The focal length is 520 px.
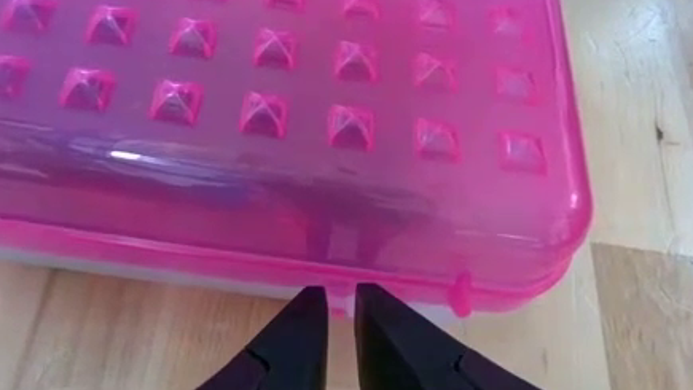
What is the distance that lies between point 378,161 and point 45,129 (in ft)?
0.210

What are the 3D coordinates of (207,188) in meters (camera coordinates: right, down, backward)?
(-0.027, -0.001, -0.097)

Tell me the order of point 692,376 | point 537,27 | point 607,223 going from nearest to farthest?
1. point 537,27
2. point 692,376
3. point 607,223

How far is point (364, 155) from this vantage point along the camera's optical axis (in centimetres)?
10.5

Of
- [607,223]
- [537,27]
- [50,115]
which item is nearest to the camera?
[50,115]

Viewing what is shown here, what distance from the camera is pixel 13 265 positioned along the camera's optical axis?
137 millimetres

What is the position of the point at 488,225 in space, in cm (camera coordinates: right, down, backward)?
(2.8, 0.6, -10.5)

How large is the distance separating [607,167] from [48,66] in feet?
0.588

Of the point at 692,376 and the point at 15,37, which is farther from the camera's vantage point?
the point at 692,376

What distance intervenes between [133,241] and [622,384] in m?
0.143

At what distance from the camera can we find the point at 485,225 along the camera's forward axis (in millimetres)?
104

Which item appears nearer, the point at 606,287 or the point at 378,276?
the point at 378,276

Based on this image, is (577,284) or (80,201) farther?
(577,284)

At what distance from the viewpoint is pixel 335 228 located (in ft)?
0.341

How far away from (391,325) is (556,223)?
0.145ft

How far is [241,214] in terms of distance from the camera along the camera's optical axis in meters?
0.100

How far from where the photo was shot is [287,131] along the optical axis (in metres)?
0.104

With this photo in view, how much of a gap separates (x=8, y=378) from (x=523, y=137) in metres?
0.139

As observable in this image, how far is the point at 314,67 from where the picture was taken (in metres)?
0.113

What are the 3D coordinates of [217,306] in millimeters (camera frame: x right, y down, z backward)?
(-37, 32, -143)

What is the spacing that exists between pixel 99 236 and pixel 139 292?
0.048 m

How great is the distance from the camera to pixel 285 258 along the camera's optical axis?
106mm

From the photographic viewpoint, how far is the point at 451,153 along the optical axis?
109 mm
